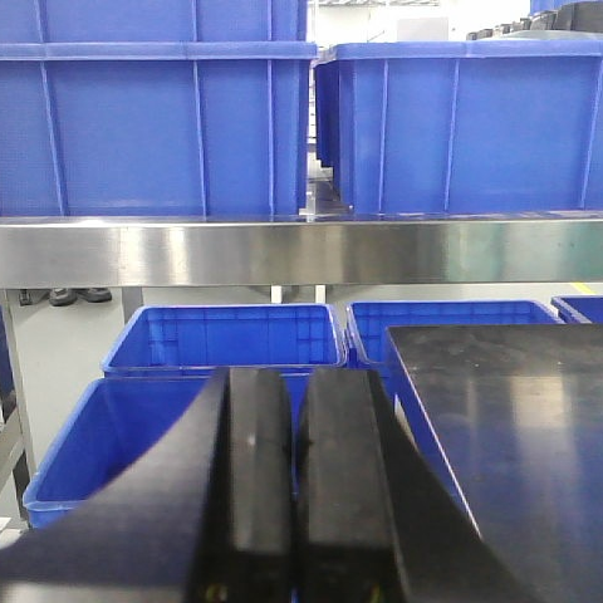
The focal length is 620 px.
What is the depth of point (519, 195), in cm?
61.5
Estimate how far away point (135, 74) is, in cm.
55.5
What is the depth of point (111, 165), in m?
0.581
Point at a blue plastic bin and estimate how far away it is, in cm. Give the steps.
Position in the image: (165, 128)
Edge pixels: (119, 43), (121, 214)
Apparent size = √((121 − 119)² + (214 − 43)²) = 171 px
Physical size ≈ 15.3 cm
Distance from the camera = focal length × physical size ÷ apparent size = 620 × 15.3 ÷ 171 = 55.5 cm
